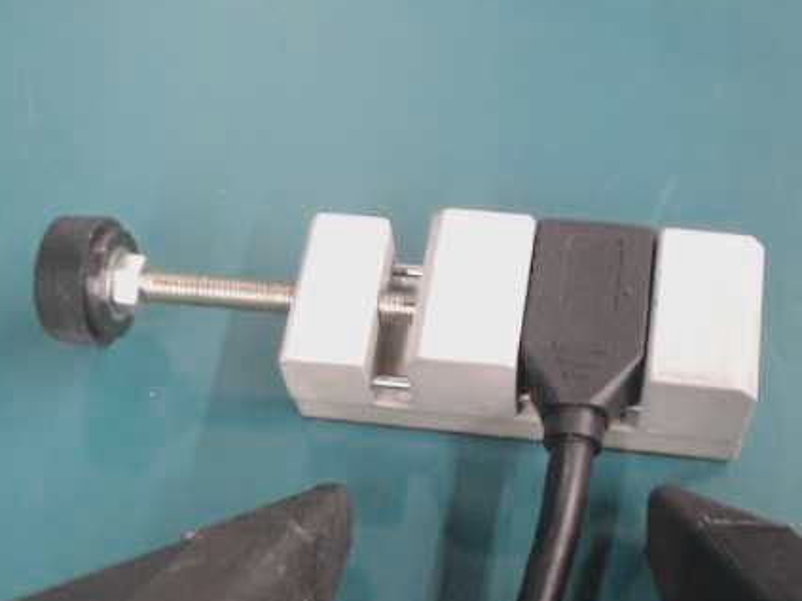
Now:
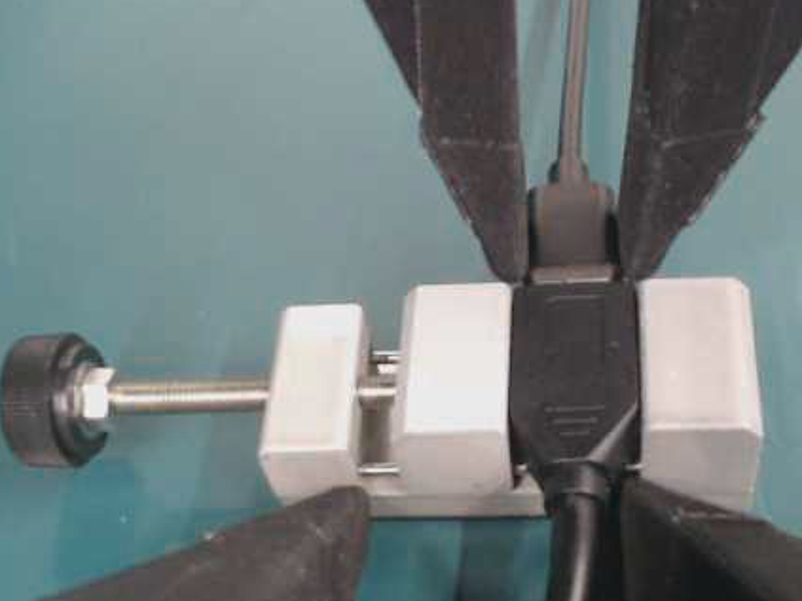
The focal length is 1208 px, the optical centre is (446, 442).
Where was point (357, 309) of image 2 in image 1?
[385, 223]
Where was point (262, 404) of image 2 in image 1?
[285, 309]
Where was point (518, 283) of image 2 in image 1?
[544, 214]
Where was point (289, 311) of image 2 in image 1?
[318, 218]
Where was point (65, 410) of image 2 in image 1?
[97, 293]
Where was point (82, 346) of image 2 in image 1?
[117, 231]
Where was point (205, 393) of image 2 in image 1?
[234, 286]
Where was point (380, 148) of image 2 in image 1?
[408, 36]
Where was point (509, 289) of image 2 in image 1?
[534, 221]
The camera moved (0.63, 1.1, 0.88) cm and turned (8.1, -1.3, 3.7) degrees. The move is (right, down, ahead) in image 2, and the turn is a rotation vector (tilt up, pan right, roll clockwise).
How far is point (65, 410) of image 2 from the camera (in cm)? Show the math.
Same point in image 1: (97, 293)
Lens distortion: small
With the camera's turn undone = (97, 293) rotated by (-8.1, 1.3, -3.7) degrees = (125, 486)
Parallax in y = 486 - 410 = 76 px
Pixels from centre = 486 - 442 = 44 px
Depth = (focal length · move down - pixels from centre · move ahead) / parallax = (1208 · 1.1 - 44 · 0.88) / 76 = (1328.8 - 38.72) / 76 = 1290.08 / 76 = 17.0 cm
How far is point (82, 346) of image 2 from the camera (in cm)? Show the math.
Same point in image 1: (117, 231)
Lens distortion: small
With the camera's turn undone = (117, 231) rotated by (-8.1, 1.3, -3.7) degrees = (143, 425)
Parallax in y = 425 - 346 = 79 px
Pixels from centre = 425 - 442 = -17 px
Depth = (focal length · move down - pixels from centre · move ahead) / parallax = (1208 · 1.1 - (-17) · 0.88) / 79 = (1328.8 - (-14.96)) / 79 = 1343.76 / 79 = 17.0 cm
